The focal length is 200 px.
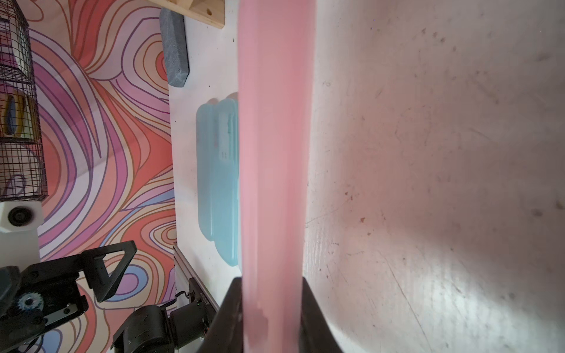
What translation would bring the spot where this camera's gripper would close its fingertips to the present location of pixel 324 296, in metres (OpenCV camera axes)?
(0.045, 0.049, 0.080)

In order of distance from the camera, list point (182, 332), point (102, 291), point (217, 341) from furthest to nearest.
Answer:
point (182, 332), point (102, 291), point (217, 341)

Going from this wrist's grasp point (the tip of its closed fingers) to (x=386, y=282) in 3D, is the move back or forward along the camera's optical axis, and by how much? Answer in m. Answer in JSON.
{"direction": "forward", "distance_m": 0.038}

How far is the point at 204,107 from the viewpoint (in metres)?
0.33

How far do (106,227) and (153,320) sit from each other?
1.137ft

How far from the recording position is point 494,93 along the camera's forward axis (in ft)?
0.30

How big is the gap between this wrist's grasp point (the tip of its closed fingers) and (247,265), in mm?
34

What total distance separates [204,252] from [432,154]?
425 millimetres

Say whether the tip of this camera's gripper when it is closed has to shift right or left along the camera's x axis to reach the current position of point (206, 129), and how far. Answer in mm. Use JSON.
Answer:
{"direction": "left", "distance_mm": 109}

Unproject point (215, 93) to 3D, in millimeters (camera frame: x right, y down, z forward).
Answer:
(-96, -130, 333)

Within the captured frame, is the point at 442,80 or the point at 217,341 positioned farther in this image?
the point at 442,80

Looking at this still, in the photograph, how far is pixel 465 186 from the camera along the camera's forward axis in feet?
0.33

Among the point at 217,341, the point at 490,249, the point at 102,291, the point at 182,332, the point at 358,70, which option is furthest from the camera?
the point at 182,332

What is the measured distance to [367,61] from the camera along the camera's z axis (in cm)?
13.5

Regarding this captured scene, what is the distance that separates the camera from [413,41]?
11.4cm

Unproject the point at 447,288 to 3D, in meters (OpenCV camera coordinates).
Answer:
(0.096, 0.058, 0.108)

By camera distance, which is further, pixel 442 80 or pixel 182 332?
pixel 182 332

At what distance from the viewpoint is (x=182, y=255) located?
0.59 m

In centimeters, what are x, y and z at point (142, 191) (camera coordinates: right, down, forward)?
(-40.0, 4.5, 60.9)

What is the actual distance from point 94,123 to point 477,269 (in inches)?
29.75

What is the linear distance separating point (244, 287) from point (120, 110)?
0.69 m

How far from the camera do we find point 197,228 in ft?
1.48

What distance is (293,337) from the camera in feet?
0.23

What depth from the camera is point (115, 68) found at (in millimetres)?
556

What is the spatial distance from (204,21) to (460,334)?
391 mm

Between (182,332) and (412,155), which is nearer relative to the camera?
(412,155)

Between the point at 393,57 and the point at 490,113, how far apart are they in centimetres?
5.8
